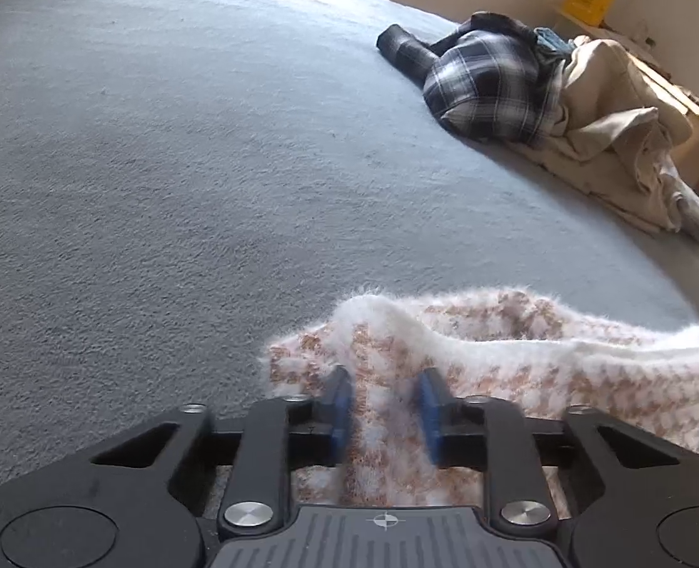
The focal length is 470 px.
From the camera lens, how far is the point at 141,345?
0.165m

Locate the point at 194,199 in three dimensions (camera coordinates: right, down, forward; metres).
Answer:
(-0.080, -0.043, 0.230)

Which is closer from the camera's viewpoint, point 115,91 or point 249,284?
point 249,284

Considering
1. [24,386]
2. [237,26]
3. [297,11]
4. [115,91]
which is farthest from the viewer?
[297,11]

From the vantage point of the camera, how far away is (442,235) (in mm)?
288

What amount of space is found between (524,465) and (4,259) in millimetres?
201

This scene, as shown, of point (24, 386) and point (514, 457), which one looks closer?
point (514, 457)

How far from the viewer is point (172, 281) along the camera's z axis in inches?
7.49

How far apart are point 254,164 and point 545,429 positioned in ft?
0.748

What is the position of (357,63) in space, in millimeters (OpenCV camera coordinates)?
(5, -235, 461)

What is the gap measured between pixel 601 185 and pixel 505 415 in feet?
1.466

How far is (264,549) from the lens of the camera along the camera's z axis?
0.183ft

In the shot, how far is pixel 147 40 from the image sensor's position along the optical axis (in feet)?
1.103

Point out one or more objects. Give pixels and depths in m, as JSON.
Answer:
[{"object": "grey bed cover", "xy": [136, 170], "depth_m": 0.227}, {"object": "dark plaid shirt", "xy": [486, 77], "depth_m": 0.408}]

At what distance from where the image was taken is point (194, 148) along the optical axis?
0.844 ft

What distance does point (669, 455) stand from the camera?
2.66 inches

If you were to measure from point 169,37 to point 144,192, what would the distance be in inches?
8.98

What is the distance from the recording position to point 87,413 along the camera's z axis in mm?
138
